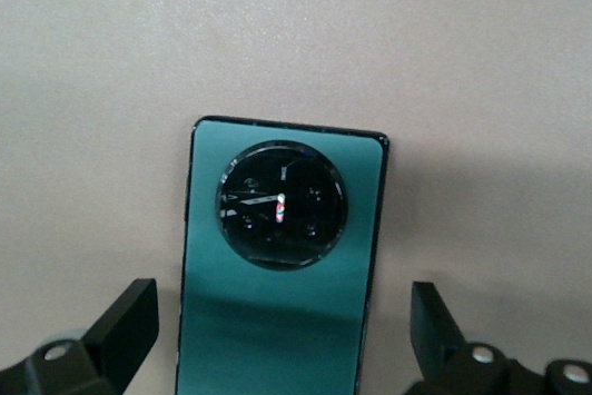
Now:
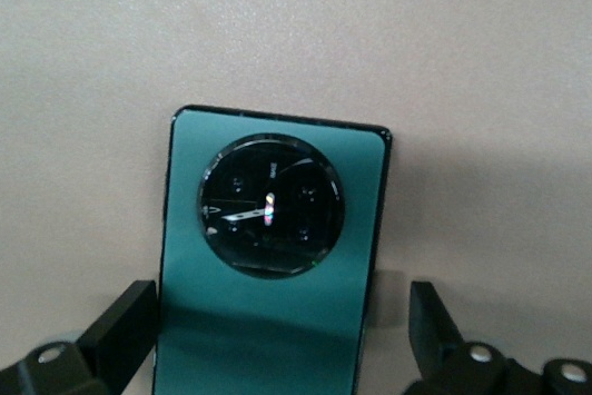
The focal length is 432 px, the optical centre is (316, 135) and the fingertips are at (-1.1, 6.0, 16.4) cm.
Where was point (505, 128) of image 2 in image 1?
[492, 132]
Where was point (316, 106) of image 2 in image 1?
[321, 115]
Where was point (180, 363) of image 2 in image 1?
[200, 348]
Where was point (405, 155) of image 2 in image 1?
[401, 158]
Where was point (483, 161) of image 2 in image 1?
[472, 163]
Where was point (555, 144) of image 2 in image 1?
[537, 146]
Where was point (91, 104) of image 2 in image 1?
[119, 115]
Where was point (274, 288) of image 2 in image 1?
[285, 278]
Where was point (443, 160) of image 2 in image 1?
[436, 162]
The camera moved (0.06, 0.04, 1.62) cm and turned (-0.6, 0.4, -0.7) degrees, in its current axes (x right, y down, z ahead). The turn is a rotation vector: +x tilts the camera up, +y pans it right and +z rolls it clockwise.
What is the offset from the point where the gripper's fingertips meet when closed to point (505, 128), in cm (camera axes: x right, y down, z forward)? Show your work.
Same point in image 1: (492, 132)
Lens distortion: small, but the shift is too small to rely on once the turn is undone
Estimated depth ≈ 14.5 cm
Right of the camera = (x - centre x) × depth / focal length = (505 - 316) × 14.5 / 432 = 6.3 cm
Down from the camera = (y - centre y) × depth / focal length = (128 - 135) × 14.5 / 432 = -0.2 cm
From the fingertips = (right, down, depth) - fingertips = (6.3, -0.2, 14.5) - (-1.1, 6.0, 16.4) = (7.4, -6.2, -1.9) cm
Between the fingers? no
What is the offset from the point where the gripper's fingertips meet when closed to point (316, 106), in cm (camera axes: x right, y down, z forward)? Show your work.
Same point in image 1: (321, 115)
Lens distortion: small
Without the rotation = (321, 115) rotated by (0.6, -0.4, 0.7) degrees = (318, 111)
Shift in y = 111 - 106 = 5 px, too small to triangulate
Estimated depth ≈ 14.6 cm
Right of the camera = (x - centre x) × depth / focal length = (316 - 316) × 14.6 / 432 = 0.0 cm
Down from the camera = (y - centre y) × depth / focal length = (106 - 135) × 14.6 / 432 = -1.0 cm
From the fingertips = (right, down, depth) - fingertips = (0.0, -1.0, 14.6) - (-1.1, 6.0, 16.4) = (1.1, -7.0, -1.8) cm
Between the fingers? no
